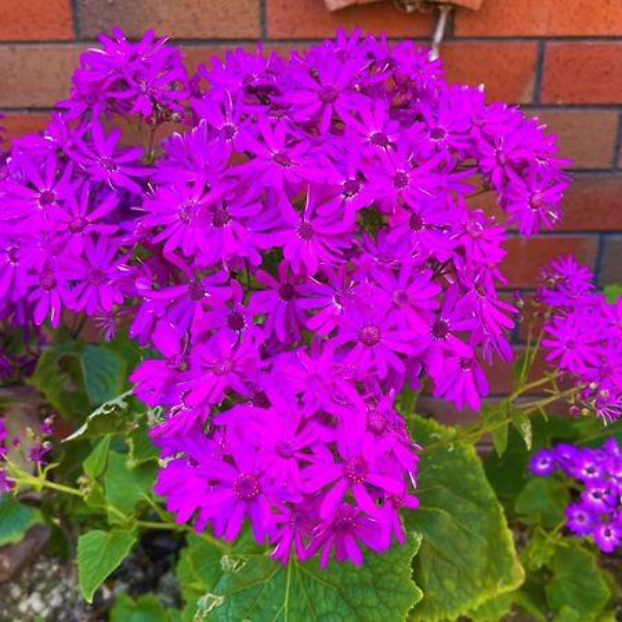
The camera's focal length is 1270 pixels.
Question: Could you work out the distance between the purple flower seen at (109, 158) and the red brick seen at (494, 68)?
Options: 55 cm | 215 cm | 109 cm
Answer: 55 cm

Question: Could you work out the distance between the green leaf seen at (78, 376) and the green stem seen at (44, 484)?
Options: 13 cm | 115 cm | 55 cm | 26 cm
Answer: 26 cm

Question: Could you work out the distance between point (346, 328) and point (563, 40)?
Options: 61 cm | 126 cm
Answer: 61 cm

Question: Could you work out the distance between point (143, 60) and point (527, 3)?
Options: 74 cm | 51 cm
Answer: 51 cm

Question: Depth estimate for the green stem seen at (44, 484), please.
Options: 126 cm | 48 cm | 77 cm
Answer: 126 cm

